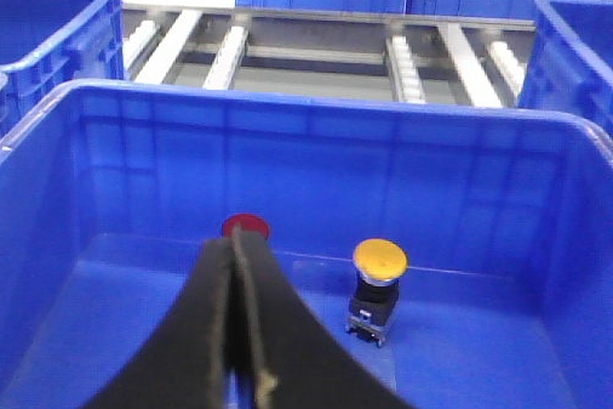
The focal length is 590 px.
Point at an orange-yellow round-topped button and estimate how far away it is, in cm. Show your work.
Location: (379, 259)
Endpoints: (354, 260), (407, 260)
Apparent size = 407 - 354 = 53 px
True size ≈ 3.8 cm
Depth = focal length · true size / apparent size = 590 · 3.8 / 53 = 42.3 cm
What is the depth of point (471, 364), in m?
0.460
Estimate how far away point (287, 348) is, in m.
0.075
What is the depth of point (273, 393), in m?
0.066
